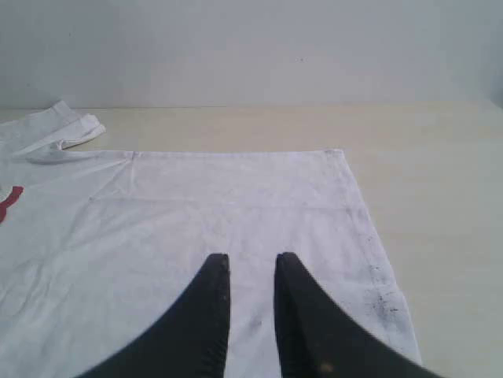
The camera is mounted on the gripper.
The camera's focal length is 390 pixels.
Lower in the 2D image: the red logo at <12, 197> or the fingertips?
The fingertips.
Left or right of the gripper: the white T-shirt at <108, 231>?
Left.
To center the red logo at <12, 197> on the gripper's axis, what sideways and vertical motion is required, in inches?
10.8 inches to the left and 4.4 inches down.
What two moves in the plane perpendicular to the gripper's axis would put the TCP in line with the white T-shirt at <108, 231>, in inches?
5.7 inches to the left and 4.9 inches down.
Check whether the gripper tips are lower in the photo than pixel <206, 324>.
No.
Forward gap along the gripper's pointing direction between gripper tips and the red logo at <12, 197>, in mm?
About 321 millimetres.
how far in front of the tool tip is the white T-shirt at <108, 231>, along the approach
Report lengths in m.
About 0.260 metres.
